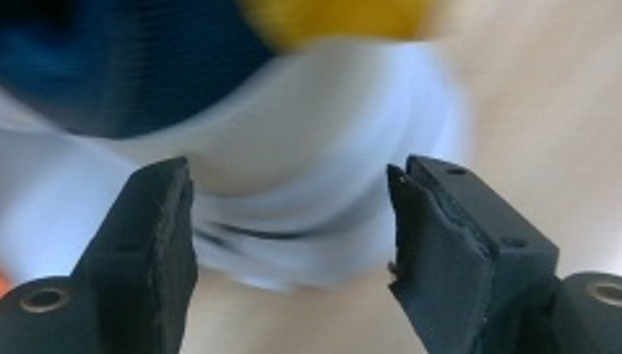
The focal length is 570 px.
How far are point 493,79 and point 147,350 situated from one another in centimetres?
14.1

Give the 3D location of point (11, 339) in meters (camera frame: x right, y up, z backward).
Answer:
(-0.035, -0.019, -0.062)

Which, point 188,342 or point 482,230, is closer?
point 482,230

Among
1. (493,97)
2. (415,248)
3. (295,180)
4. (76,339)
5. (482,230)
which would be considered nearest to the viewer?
(76,339)

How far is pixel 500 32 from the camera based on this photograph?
0.186 metres

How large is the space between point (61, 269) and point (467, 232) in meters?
0.128

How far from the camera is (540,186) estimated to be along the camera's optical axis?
0.169m

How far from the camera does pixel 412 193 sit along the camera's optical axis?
4.20 inches

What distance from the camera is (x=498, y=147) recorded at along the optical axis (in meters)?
0.174

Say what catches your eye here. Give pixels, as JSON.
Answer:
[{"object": "shoe", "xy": [282, 115]}]

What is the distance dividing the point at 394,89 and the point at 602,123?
2.51 inches

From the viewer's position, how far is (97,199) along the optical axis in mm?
174

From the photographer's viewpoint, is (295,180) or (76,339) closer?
(76,339)

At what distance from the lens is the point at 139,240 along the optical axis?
0.258 feet

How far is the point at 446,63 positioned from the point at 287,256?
0.079 m

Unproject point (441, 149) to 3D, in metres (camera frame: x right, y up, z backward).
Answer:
(0.038, 0.008, -0.172)

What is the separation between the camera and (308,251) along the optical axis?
0.165m

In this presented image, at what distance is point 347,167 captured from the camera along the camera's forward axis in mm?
155
